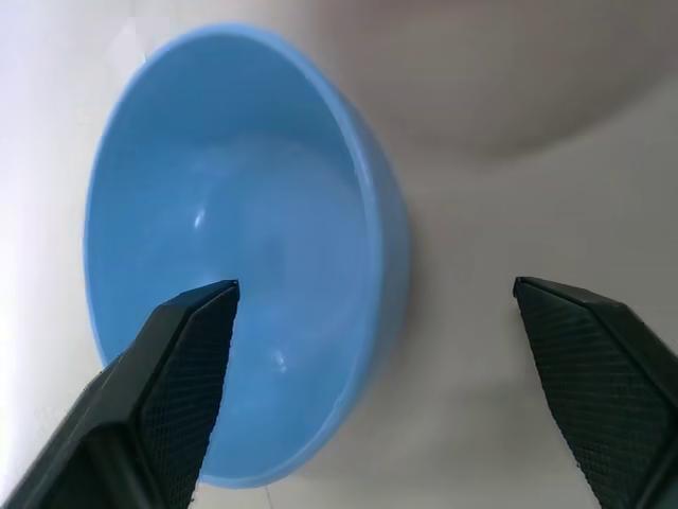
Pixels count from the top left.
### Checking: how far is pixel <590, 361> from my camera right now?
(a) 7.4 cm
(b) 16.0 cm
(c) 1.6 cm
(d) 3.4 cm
a

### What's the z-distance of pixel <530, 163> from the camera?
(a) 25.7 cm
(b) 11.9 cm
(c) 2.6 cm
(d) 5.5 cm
b

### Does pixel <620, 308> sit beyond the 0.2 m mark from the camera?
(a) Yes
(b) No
b

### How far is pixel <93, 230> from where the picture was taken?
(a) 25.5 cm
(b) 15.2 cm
b

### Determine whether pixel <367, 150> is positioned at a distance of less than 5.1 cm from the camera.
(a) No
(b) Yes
a

